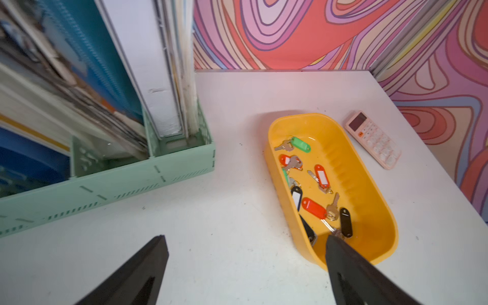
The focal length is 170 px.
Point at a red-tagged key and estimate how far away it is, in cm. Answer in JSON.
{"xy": [310, 206], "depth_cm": 32.4}
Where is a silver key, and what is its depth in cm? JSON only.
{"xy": [287, 146], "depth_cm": 38.3}
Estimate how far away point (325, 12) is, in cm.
42.8
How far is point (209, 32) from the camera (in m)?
0.40
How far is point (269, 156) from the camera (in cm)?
31.8
